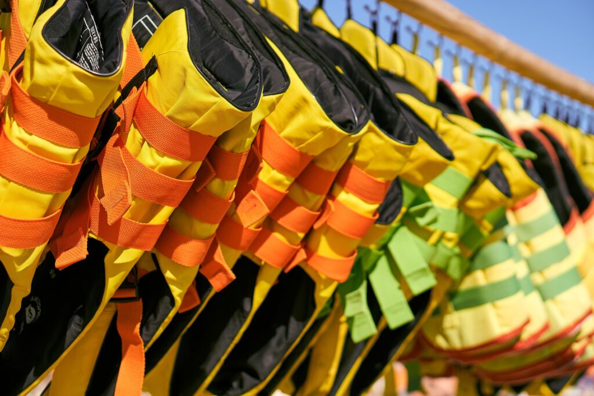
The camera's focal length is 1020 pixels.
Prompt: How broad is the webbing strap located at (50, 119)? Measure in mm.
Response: 41 millimeters

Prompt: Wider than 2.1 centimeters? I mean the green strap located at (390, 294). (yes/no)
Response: Yes

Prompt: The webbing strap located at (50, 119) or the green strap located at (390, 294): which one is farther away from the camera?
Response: The green strap

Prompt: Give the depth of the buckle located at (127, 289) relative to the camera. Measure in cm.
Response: 150.7 centimeters

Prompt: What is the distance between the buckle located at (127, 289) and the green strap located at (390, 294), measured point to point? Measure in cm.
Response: 54.2 centimeters

